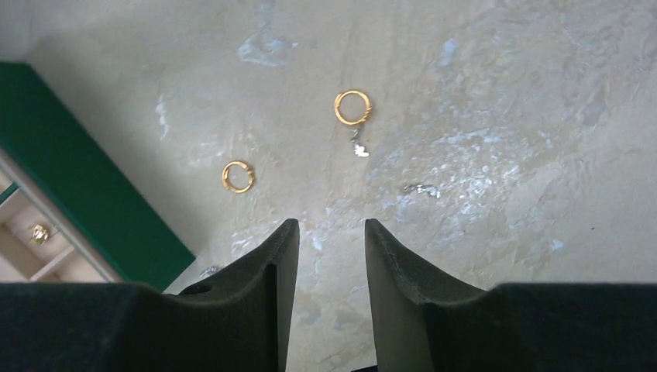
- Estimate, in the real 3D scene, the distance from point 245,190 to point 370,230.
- Just about 128 millimetres.
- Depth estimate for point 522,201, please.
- 223 millimetres.
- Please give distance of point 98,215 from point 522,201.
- 267 millimetres or so.
